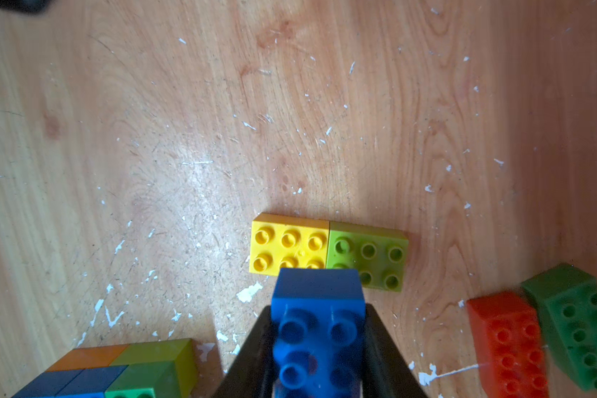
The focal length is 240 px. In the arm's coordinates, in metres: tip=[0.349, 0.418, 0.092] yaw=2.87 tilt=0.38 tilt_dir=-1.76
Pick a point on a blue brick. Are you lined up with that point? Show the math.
Blue brick: at (317, 343)
Spot straight below the gripper: (321, 320)
Error right in the picture: about -0.001 m
Error up in the picture: about 0.006 m (measured in the arm's xy plane; from this camera angle, the point appears below the landing spot)
Picture right, in the arm's axes = (cos(yaw), sin(yaw)) = (cos(2.87), sin(2.87)) = (-0.963, 0.268)
Picture up, in the arm's axes = (-sin(yaw), cos(yaw)) = (-0.268, -0.963)
Move = error right * picture right + error up * picture up = -0.001 * (-0.963, 0.268) + 0.006 * (-0.268, -0.963) = (-0.001, -0.006) m
Goal = tip + move = (0.349, 0.418) + (-0.001, -0.006) = (0.348, 0.412) m
Distance to move = sqrt((-0.001)^2 + (-0.006)^2) = 0.006 m
Lined up (within 0.02 m)? 0.006 < 0.02, so yes
